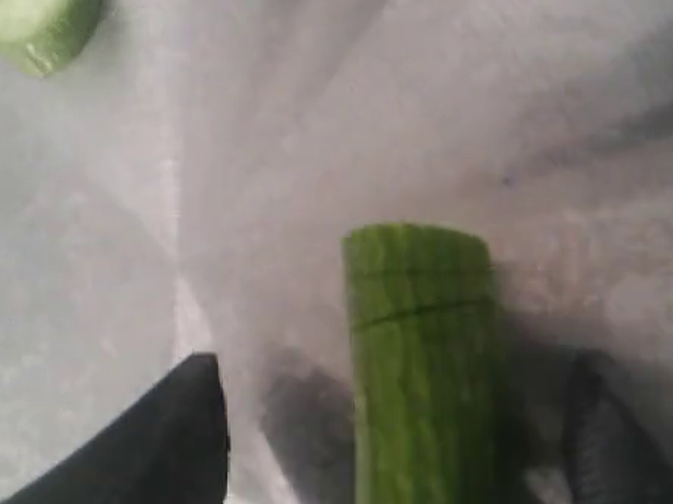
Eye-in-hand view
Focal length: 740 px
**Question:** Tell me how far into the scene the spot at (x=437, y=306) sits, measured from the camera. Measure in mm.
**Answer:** 109 millimetres

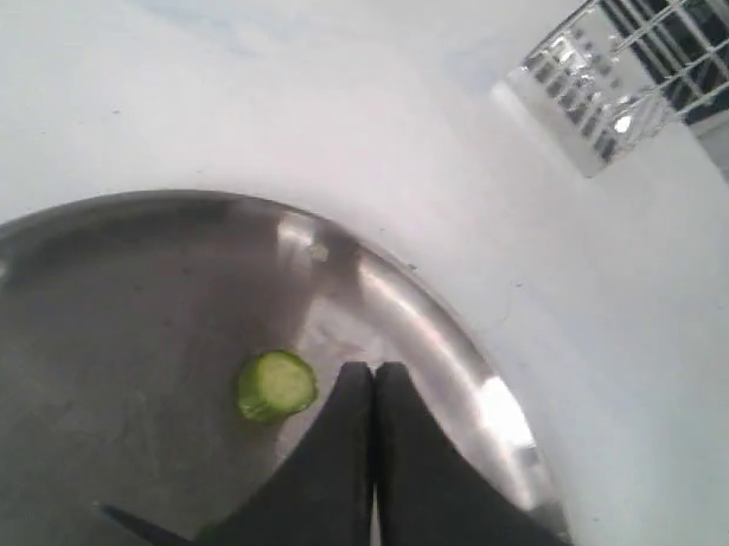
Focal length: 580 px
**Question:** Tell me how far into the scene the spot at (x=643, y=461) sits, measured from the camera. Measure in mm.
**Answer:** 319 millimetres

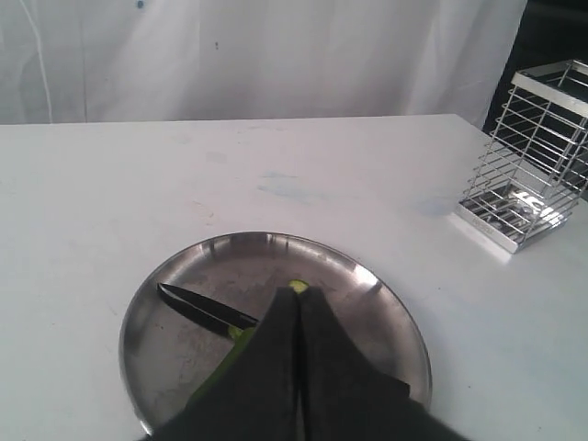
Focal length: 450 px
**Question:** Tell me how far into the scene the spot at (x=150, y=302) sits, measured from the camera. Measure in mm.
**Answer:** 397 millimetres

